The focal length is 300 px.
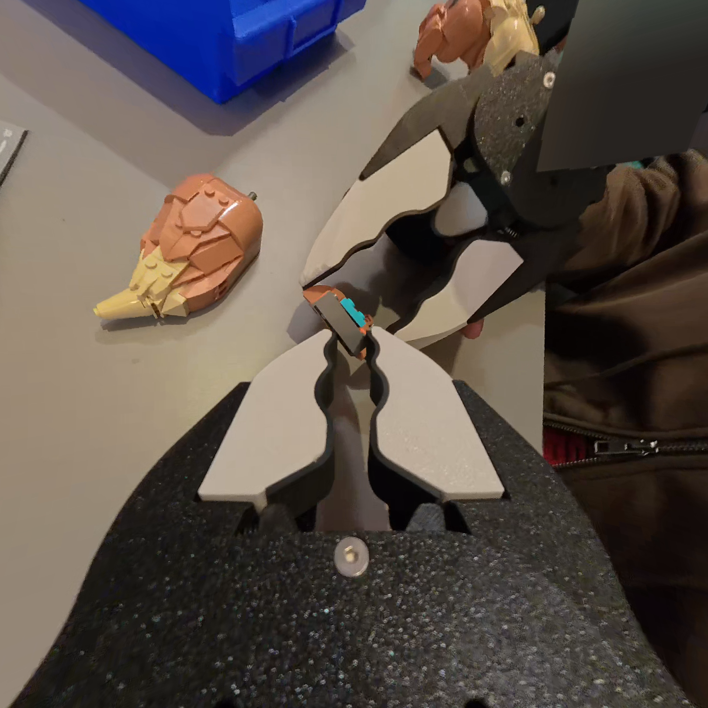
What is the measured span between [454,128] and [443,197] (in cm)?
2.9

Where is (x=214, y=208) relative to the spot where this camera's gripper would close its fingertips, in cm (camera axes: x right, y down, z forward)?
(-7.2, -6.7, 1.1)

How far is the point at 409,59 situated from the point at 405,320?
1.210 ft

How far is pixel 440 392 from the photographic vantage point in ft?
0.296

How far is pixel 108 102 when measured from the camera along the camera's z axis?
18.9 cm

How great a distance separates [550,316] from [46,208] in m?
0.408

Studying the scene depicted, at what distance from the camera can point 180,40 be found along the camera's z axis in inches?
7.50

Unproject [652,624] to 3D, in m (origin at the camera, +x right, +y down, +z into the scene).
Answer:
(0.171, 0.155, 0.170)

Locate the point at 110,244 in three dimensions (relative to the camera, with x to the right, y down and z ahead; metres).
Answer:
(-0.134, -0.060, 0.163)

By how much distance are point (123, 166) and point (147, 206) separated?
3.0cm

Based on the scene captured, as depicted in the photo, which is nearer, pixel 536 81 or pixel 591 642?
pixel 591 642

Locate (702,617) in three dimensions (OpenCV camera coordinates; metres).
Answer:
(0.181, 0.137, 0.154)

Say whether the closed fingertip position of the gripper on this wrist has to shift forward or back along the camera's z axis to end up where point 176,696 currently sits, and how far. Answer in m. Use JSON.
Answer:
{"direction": "back", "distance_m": 0.107}

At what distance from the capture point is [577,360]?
27.2cm

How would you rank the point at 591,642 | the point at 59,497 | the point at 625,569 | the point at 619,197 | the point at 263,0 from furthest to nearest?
the point at 263,0 > the point at 619,197 > the point at 625,569 > the point at 59,497 > the point at 591,642

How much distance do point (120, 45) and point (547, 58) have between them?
0.887ft

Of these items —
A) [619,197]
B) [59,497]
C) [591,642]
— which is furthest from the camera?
[619,197]

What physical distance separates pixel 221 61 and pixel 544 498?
27.9cm

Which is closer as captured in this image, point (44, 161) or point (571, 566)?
point (571, 566)

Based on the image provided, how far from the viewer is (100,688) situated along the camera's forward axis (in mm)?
37

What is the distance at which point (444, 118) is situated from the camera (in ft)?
0.434

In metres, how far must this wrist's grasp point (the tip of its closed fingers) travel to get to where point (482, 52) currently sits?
0.372

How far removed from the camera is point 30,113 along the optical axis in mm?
170

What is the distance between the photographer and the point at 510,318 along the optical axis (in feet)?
0.861

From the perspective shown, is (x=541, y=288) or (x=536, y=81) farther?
(x=541, y=288)

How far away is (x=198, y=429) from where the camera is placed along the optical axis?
0.079 metres

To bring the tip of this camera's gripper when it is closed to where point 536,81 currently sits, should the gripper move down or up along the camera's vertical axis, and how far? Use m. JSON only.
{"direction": "up", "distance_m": 0.109}
